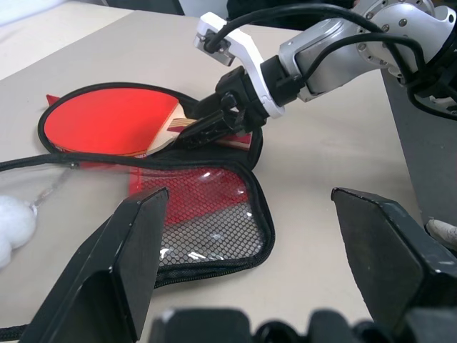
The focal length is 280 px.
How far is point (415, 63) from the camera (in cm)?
21.6
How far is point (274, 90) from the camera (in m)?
0.250
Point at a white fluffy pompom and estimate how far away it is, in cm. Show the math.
Position in the image: (18, 218)
Edge pixels: (18, 199), (18, 246)
Size in pixels = 246 - 199 = 47 px
Physical size ~ 4.1 cm
Distance = focal length * physical size / size in pixels = 280 * 4.1 / 47 = 24.4 cm
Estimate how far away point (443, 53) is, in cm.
20.5
